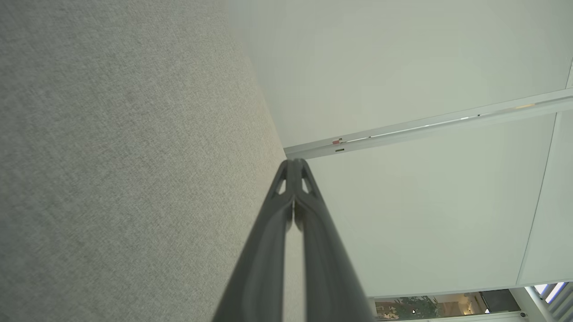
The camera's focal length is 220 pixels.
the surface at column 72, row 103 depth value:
12.9cm
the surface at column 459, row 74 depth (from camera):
63.9cm
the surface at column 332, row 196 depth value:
95.5cm
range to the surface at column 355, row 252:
110.2cm
